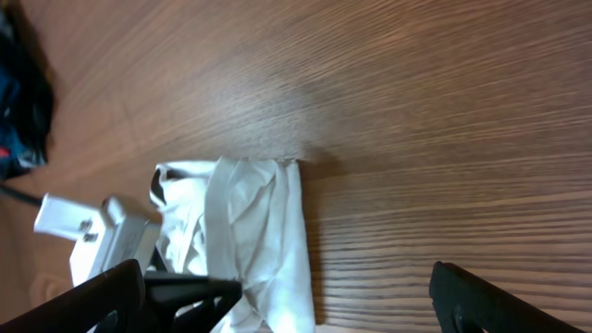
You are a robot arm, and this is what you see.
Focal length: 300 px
Compute the depth of the cloth near (227, 202) in camera coordinates. -> Roughly 10.1 in.
How far across, left or right, is the cloth near (227, 202) from the jaws? -> Left 2.3 in.
